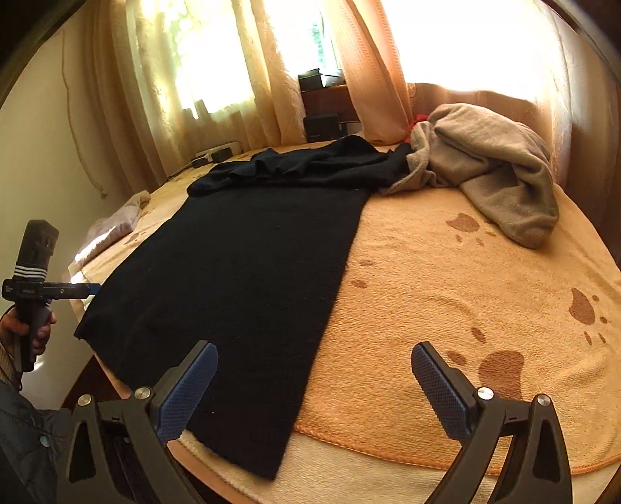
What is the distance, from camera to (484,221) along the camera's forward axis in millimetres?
216

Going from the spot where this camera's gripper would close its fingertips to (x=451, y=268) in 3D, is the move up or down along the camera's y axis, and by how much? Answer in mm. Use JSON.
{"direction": "up", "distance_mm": 41}

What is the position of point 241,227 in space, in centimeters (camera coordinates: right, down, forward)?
(-9.1, -5.6, 28.6)

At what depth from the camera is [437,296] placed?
0.157 metres

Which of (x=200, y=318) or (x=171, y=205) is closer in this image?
(x=200, y=318)

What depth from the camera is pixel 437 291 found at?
16.0 cm

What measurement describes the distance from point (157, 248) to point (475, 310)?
379 millimetres

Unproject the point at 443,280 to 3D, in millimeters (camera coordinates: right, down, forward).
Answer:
(99, 6, 166)

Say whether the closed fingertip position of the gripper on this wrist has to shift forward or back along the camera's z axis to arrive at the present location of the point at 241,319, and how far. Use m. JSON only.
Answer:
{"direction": "forward", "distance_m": 0.041}

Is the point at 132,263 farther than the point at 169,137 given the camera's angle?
No

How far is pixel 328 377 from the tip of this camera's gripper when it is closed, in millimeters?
26

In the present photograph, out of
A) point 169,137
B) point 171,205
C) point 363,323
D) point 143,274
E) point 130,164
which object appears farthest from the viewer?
point 130,164

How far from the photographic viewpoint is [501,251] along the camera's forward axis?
0.576 ft

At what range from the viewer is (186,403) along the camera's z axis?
7.2 centimetres

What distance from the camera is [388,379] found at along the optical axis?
0.396 feet

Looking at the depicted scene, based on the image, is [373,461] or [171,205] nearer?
[373,461]

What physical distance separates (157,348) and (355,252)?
18.9 centimetres

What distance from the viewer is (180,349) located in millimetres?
153

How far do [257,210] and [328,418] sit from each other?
27.4 cm

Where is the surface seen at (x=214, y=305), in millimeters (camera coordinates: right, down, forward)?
(-83, 27, 186)

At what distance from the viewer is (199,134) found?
765mm

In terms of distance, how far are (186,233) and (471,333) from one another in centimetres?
35.2

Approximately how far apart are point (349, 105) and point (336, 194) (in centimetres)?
41.5

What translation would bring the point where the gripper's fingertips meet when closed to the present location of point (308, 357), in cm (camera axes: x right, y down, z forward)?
(-0.5, 1.5, 1.2)

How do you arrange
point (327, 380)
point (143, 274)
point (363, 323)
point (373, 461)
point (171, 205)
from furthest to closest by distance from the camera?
1. point (171, 205)
2. point (143, 274)
3. point (363, 323)
4. point (327, 380)
5. point (373, 461)

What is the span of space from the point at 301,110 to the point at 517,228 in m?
0.599

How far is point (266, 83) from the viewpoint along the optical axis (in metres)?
0.496
